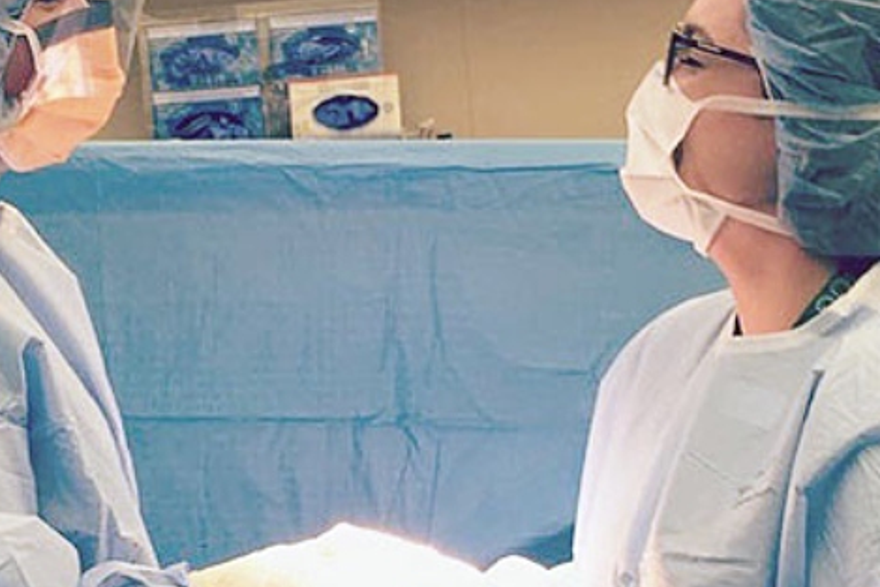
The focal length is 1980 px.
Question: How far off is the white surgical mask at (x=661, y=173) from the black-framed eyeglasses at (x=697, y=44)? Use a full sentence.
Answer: In the real scene, the black-framed eyeglasses at (x=697, y=44) and the white surgical mask at (x=661, y=173) are separated by 0.10 meters, point to point.

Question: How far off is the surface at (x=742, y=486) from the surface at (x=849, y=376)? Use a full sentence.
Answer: In the real scene, the surface at (x=849, y=376) and the surface at (x=742, y=486) are separated by 0.11 meters, point to point.

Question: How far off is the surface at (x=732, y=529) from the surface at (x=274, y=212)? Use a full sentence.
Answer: In the real scene, the surface at (x=274, y=212) and the surface at (x=732, y=529) are separated by 0.85 meters, point to point.

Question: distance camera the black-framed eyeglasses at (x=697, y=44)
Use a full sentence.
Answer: Seen from the camera, the black-framed eyeglasses at (x=697, y=44) lies at a depth of 1.47 meters.

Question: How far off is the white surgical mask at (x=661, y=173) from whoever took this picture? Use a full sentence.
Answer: The distance between the lens and the white surgical mask at (x=661, y=173) is 1.50 meters.

